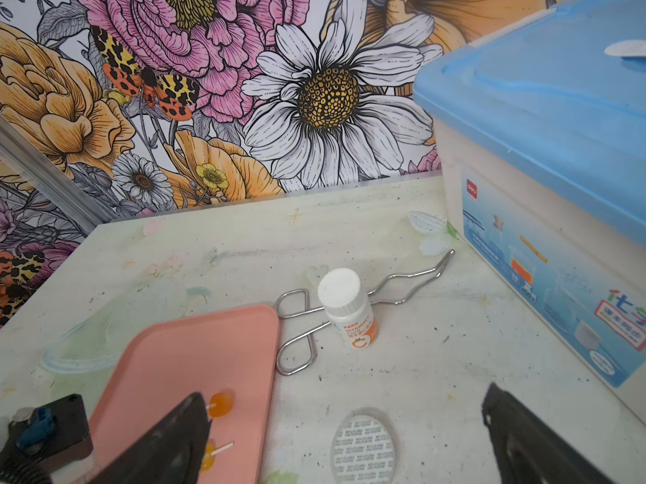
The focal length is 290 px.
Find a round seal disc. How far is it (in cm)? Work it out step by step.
Pixel: (363, 444)
Edge pixels: (330, 446), (397, 446)
Span in pixels = 397 - 330 = 67 px
Actual span ≈ 5.8 cm
Depth = focal length · actual span / span in pixels = 290 · 5.8 / 67 = 25.1 cm
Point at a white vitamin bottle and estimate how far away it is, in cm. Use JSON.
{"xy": [346, 310], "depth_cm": 25.7}
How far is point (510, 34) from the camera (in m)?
0.284
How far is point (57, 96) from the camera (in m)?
0.504
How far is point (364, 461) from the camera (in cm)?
24.3
